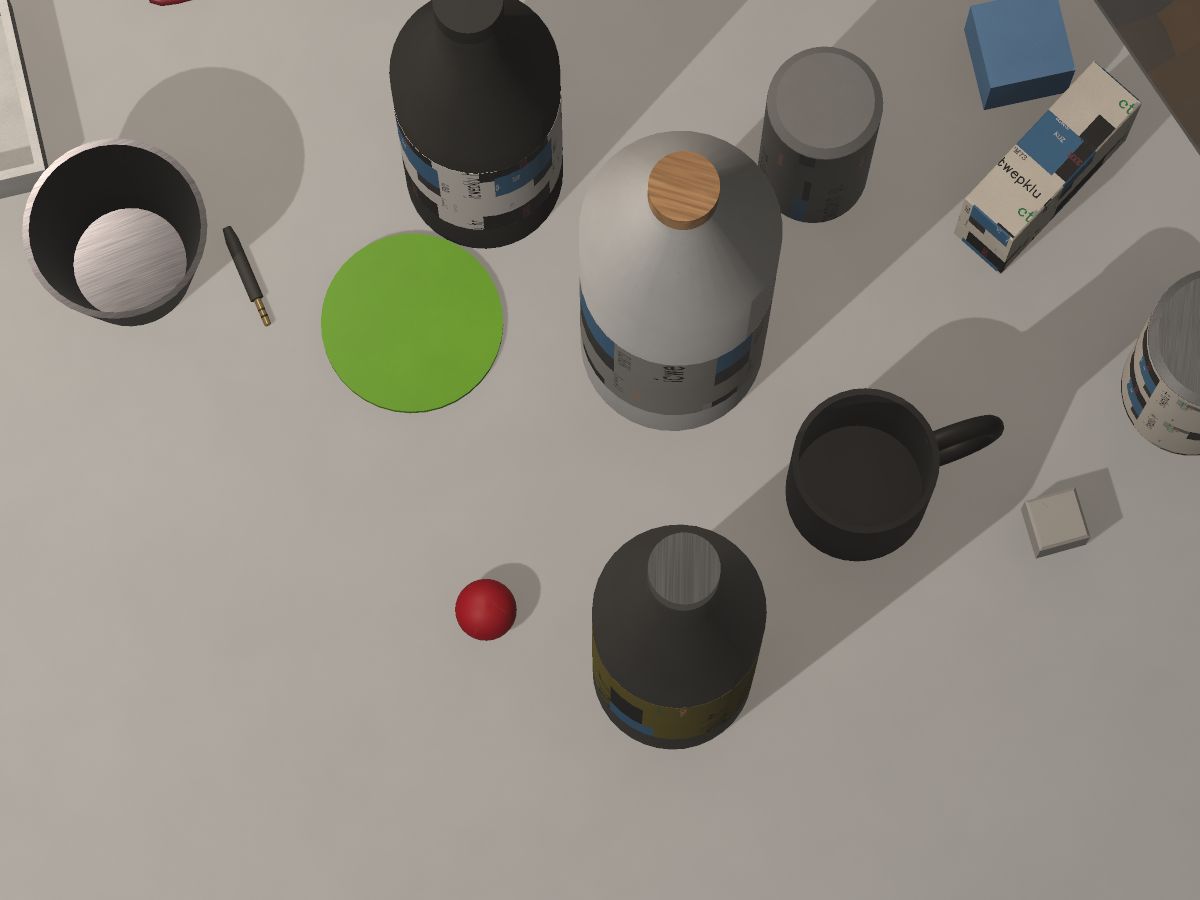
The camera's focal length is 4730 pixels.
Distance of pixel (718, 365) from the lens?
2.13 m.
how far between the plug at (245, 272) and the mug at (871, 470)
0.31 m.
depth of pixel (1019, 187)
2.21 m.
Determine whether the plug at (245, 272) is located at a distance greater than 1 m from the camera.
Yes.
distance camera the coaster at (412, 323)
2.27 m.
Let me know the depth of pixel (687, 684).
2.04 m.
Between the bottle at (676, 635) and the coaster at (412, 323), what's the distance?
0.32 m.
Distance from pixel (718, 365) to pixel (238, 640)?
0.28 m.
